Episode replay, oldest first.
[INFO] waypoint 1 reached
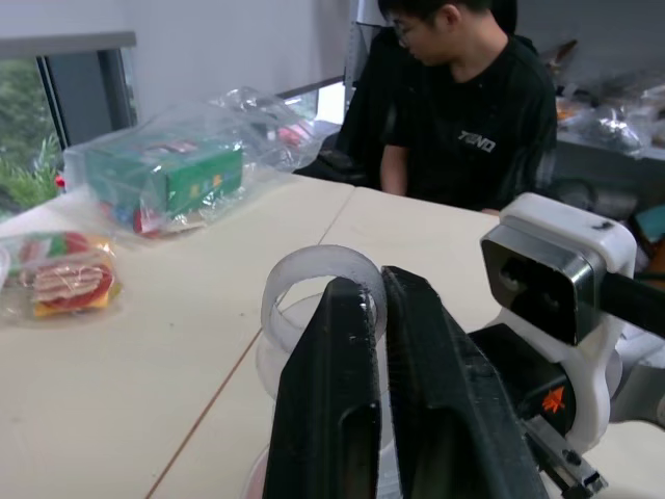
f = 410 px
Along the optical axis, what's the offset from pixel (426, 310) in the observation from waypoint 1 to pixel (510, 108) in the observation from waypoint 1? About 77.6 cm further away.
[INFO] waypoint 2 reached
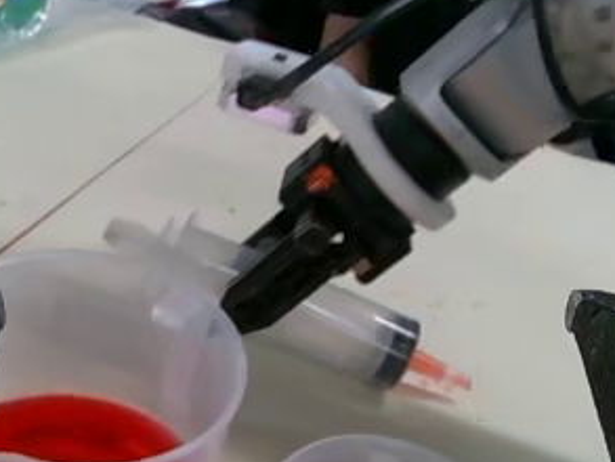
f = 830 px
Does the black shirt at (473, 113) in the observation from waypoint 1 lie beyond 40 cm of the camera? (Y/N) Y.
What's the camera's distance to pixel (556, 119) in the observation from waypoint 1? Depth: 86.2 cm.
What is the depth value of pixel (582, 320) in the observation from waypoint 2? Estimated at 9.9 cm.
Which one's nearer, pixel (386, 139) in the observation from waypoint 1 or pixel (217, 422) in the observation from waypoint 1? Pixel (217, 422) in the observation from waypoint 1 is closer to the camera.
